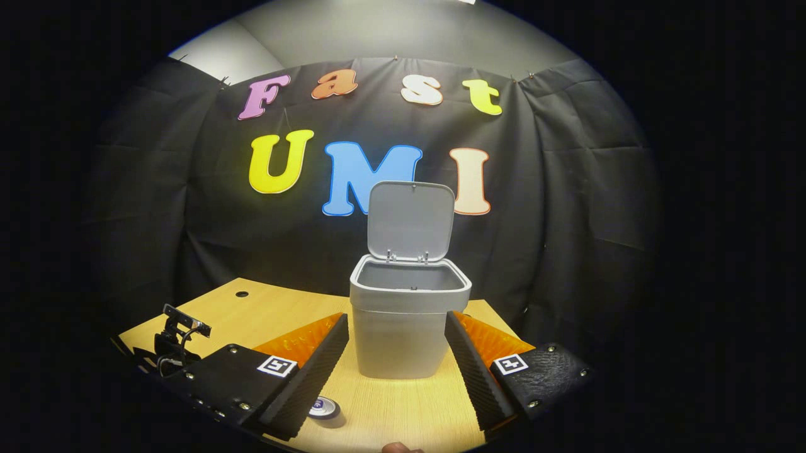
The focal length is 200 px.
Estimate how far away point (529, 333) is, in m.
0.707
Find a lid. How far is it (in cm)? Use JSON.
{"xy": [410, 219], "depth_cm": 45.4}
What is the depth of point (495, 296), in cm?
77.0
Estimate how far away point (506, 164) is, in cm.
70.9
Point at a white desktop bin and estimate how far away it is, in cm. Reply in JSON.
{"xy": [410, 316], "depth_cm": 28.9}
